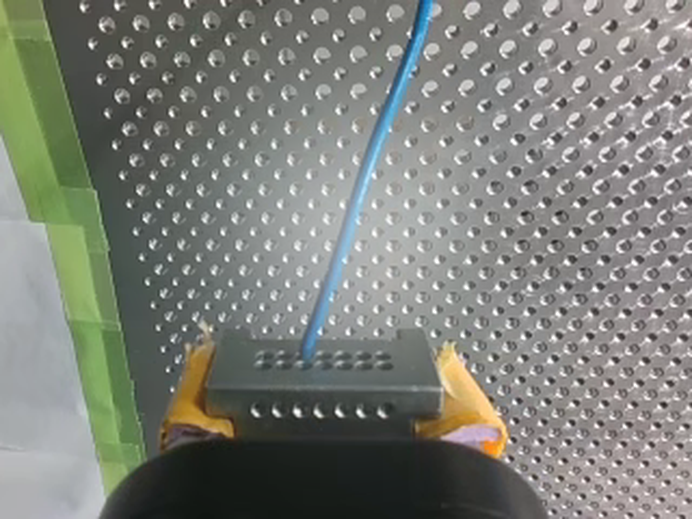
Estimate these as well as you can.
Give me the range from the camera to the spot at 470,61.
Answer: 360 mm
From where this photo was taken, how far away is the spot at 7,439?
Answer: 558 mm
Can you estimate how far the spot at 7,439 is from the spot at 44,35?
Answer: 366 mm
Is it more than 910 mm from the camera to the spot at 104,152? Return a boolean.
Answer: False
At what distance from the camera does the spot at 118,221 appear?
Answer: 426 mm
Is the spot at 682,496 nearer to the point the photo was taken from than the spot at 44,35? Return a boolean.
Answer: False
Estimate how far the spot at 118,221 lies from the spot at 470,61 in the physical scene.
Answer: 242 mm
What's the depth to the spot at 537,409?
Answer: 484 mm
